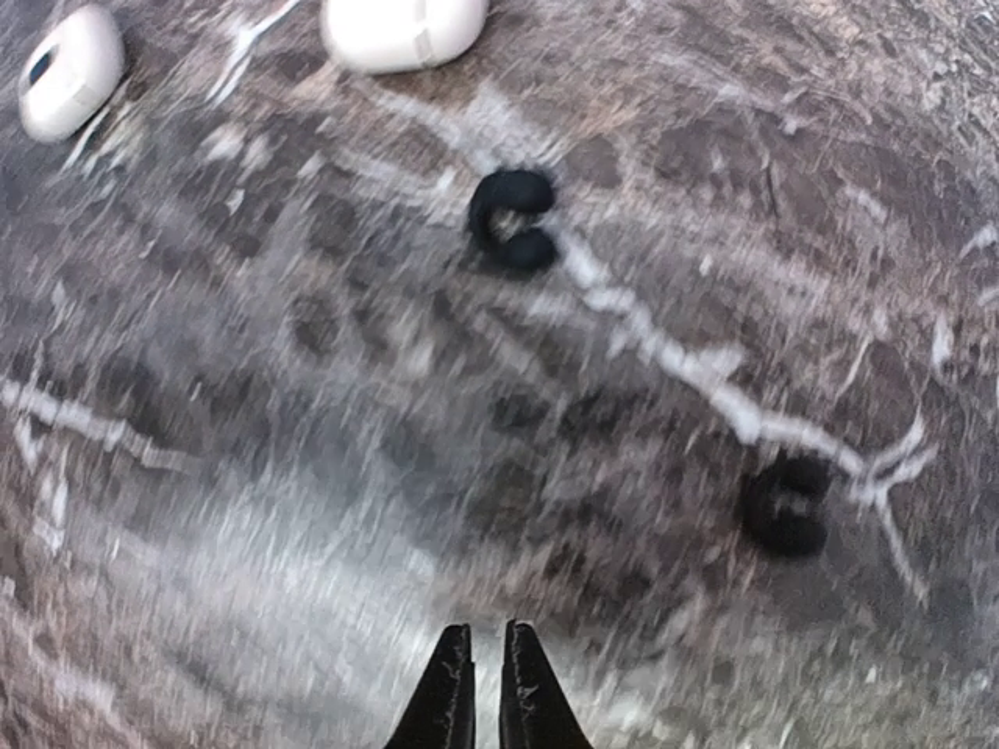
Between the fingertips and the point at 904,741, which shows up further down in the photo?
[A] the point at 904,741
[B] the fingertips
[A]
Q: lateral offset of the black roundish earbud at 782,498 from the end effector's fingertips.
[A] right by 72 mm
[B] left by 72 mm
[A]
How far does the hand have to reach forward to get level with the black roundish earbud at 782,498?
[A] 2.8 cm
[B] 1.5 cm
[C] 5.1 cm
[A]
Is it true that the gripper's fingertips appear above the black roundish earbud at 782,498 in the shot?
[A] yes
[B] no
[B]
